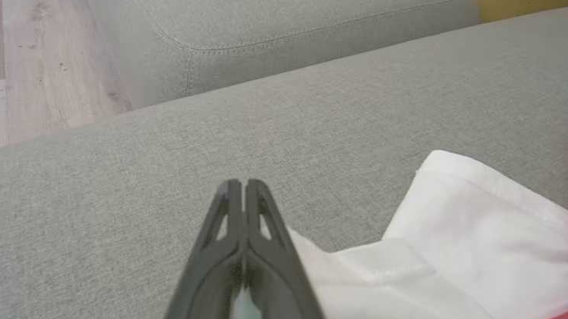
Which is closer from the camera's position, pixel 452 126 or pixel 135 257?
pixel 135 257

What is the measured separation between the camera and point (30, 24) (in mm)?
1093

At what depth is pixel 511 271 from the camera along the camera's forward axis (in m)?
0.209

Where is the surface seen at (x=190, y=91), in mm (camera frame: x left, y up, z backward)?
(116, 84, -456)

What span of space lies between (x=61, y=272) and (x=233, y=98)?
0.631ft

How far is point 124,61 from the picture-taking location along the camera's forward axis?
0.582 metres

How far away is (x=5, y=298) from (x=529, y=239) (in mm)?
289

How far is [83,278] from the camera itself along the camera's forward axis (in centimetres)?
19.1

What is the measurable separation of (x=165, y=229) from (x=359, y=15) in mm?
430

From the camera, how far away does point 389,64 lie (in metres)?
0.382

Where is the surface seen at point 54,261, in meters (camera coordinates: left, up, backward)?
(0.129, -0.058, -0.197)

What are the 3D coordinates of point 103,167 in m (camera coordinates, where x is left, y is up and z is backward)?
(0.127, -0.006, -0.251)

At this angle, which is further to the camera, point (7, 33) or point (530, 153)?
point (7, 33)

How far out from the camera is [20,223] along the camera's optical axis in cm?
21.4

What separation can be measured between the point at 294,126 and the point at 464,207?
0.129 meters

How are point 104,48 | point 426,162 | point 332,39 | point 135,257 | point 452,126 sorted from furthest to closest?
point 104,48 → point 332,39 → point 452,126 → point 426,162 → point 135,257

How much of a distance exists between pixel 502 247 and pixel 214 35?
37.6 cm

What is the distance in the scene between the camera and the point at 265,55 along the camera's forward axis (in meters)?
0.473

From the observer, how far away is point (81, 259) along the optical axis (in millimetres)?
199

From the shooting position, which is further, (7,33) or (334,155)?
(7,33)

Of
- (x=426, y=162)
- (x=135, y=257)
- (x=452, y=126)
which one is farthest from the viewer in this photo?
(x=452, y=126)

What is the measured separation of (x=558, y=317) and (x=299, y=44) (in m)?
0.393

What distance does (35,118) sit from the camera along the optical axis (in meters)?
0.806
